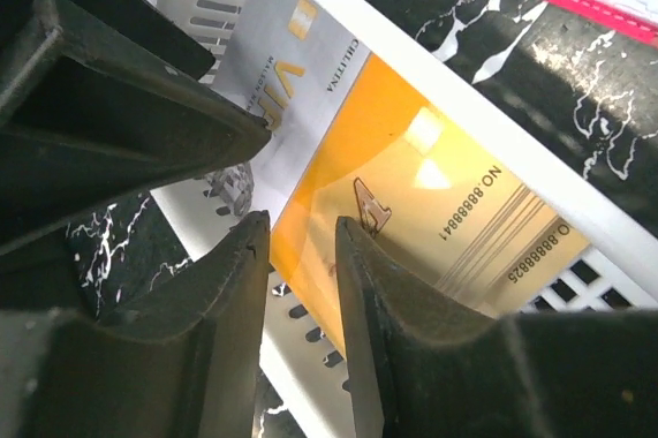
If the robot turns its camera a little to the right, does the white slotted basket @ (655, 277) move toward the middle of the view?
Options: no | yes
yes
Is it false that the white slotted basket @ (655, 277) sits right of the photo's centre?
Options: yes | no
no
